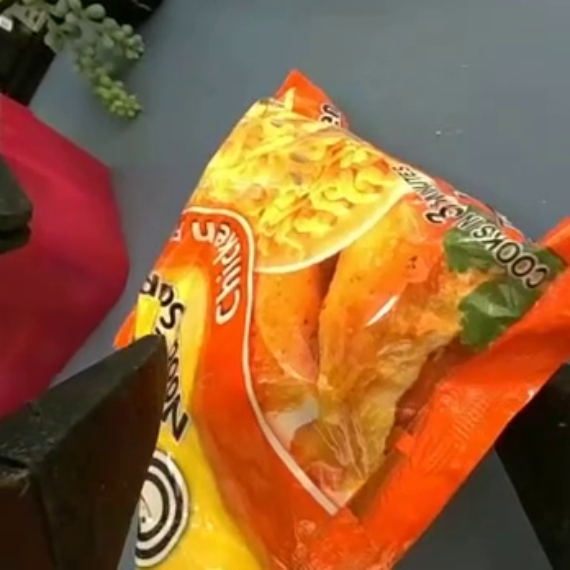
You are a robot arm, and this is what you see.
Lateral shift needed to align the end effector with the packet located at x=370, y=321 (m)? 0.005 m to the right
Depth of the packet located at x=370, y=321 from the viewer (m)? 0.095 m
